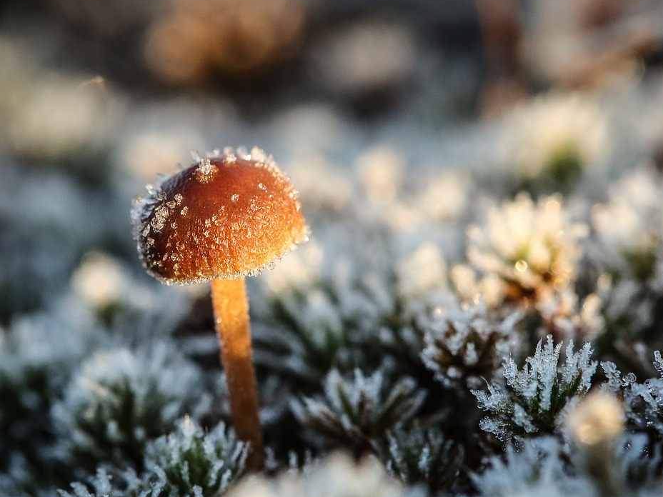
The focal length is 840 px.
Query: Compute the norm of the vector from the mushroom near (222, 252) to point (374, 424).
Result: 24 millimetres
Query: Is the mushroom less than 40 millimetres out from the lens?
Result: no
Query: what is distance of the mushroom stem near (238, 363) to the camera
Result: 83 millimetres
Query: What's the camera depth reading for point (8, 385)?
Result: 99 millimetres
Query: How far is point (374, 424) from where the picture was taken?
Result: 84 millimetres
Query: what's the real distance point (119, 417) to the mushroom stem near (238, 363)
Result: 15 millimetres
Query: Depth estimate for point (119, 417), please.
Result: 88 millimetres
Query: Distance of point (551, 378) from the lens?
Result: 76 millimetres
